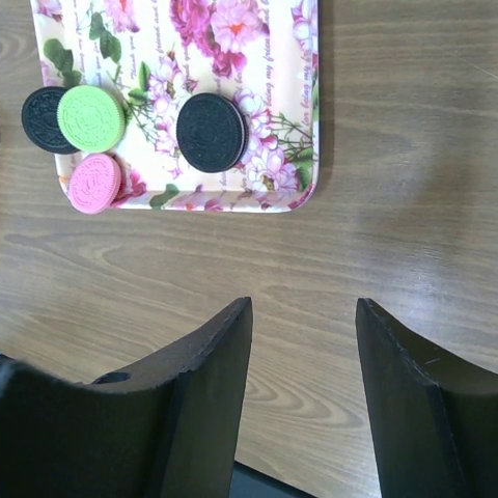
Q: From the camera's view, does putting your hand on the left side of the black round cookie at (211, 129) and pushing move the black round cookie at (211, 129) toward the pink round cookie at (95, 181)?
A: no
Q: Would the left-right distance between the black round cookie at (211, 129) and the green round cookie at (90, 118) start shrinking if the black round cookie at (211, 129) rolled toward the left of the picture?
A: yes
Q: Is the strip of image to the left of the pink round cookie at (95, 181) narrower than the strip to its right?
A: yes
